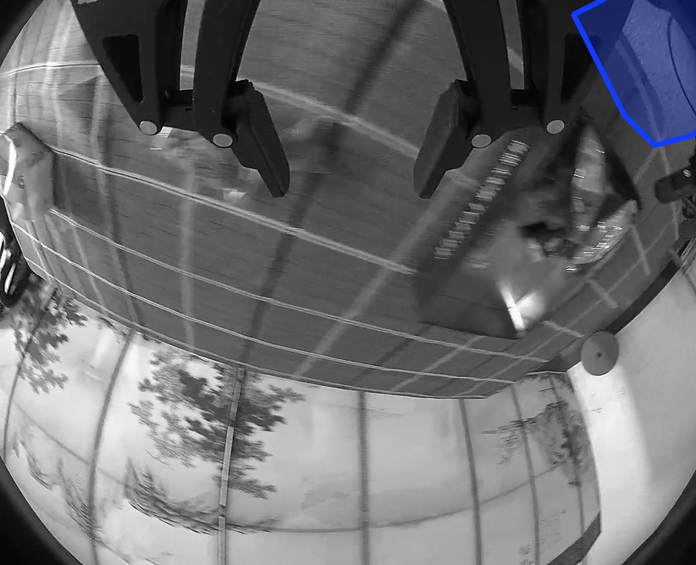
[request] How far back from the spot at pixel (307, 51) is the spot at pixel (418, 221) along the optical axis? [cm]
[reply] 9.5
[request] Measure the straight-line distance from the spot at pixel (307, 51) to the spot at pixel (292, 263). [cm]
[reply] 18.7
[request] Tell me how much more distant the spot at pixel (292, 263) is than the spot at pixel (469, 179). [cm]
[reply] 6.4
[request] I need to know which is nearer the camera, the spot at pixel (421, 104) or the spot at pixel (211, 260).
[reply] spot at pixel (421, 104)
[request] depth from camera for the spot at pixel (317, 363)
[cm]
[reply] 41.0
